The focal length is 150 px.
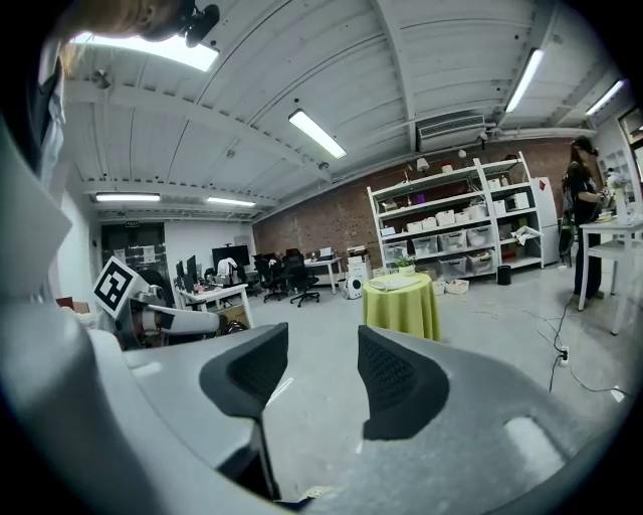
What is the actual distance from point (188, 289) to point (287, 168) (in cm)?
286.7

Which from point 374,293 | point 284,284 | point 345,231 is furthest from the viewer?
point 284,284

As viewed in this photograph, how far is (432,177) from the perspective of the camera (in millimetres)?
2031

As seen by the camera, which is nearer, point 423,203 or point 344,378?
point 344,378

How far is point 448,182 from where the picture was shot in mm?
2247

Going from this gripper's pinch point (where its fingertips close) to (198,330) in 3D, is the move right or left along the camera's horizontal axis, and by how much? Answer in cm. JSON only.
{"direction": "left", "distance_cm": 14.0}

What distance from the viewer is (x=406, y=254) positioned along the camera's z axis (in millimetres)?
2338

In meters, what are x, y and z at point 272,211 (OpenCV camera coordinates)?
(-1.568, -1.282, 4.788)

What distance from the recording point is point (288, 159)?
2432 millimetres

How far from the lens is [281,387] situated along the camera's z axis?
928 millimetres

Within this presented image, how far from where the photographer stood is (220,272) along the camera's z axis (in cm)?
298.2

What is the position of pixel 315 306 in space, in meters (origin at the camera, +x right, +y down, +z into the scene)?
(-0.085, 1.032, 2.725)

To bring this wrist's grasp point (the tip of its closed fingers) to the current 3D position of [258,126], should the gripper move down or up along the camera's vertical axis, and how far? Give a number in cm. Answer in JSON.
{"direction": "up", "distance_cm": 183.4}

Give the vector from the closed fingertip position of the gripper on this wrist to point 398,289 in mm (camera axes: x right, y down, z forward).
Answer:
(496, 188, 773)

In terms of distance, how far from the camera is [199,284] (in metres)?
2.042

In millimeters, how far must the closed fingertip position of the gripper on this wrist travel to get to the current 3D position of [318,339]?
1776

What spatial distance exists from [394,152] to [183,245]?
6027mm

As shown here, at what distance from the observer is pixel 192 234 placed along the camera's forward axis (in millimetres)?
3763

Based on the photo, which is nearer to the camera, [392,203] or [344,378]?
[344,378]

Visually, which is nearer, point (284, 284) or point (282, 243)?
point (284, 284)

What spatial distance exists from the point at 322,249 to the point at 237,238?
3310mm

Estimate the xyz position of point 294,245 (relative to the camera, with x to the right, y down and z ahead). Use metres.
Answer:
(-0.767, -0.145, 4.494)

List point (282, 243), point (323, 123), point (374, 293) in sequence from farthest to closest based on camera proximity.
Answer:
point (282, 243)
point (323, 123)
point (374, 293)

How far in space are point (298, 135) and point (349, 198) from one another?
1.859 m

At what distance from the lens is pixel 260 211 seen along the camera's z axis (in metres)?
4.969

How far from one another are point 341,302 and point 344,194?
2.490 metres

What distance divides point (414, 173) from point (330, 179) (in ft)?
6.318
